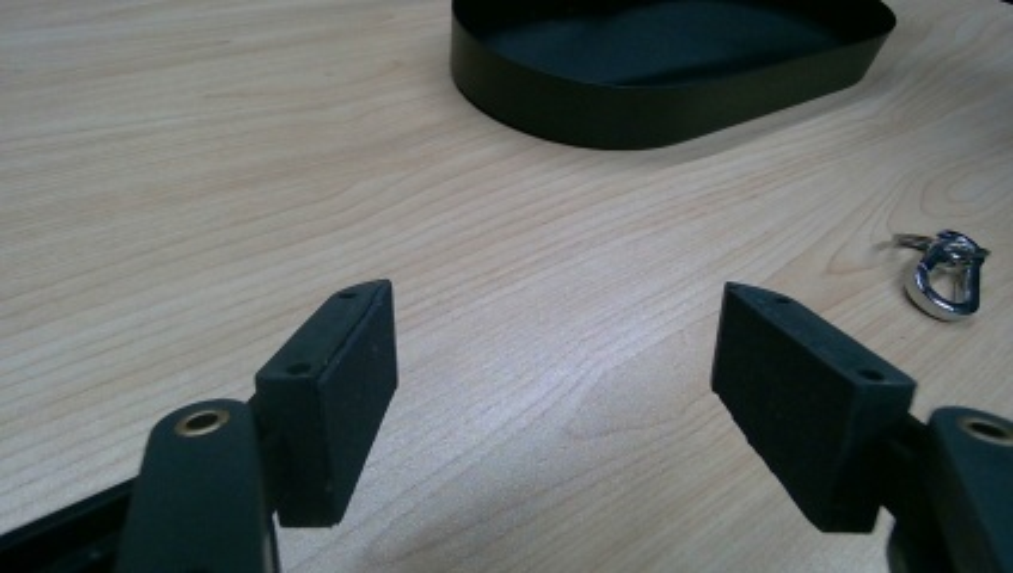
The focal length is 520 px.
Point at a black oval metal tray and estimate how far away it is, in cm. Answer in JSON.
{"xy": [565, 84], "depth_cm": 22.2}
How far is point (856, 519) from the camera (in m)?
0.070
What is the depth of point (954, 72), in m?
0.342
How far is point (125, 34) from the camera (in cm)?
28.2
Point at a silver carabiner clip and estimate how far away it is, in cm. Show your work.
Pixel: (954, 256)
Opposite edges: (905, 279), (979, 272)
Size in the image = √((979 - 905)² + (279 - 272)²) = 74 px
True size ≈ 2.9 cm
Distance from the camera = focal length × true size / size in the image = 520 × 2.9 / 74 = 20.4 cm
